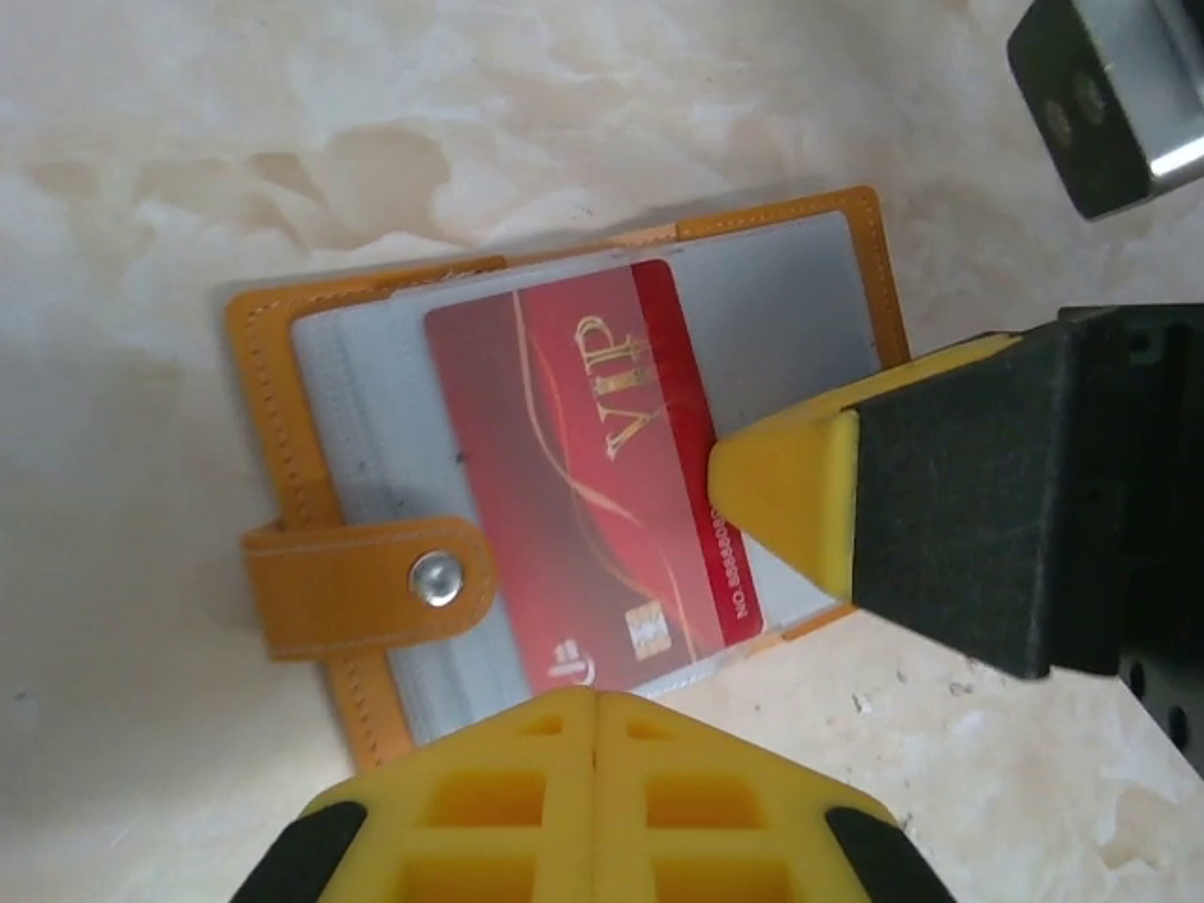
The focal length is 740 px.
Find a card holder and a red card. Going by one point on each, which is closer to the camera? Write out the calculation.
Card holder: pixel (341, 606), depth ≈ 12.2 cm
Red card: pixel (574, 399), depth ≈ 15.1 cm
Comparison: 12.2 < 15.1
Closer to the camera: card holder
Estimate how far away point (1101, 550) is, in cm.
11.9
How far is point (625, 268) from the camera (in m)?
0.159
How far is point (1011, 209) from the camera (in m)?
0.250
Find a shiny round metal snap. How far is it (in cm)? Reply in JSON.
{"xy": [437, 574], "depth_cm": 12.8}
